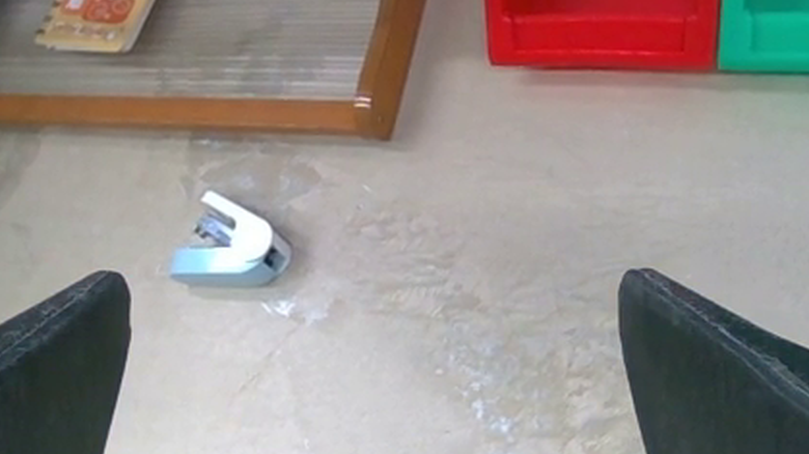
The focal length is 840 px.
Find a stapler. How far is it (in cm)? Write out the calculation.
Position in the image: (242, 257)
Opposite edges: (218, 285), (254, 214)
Apparent span = √((254 - 218)² + (285 - 214)²) = 80 px
Actual span ≈ 4.5 cm
Depth = focal length × actual span / apparent span = 840 × 4.5 / 80 = 47.2 cm
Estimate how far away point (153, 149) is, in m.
0.56
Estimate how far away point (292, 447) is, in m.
0.43
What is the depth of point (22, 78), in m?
0.63
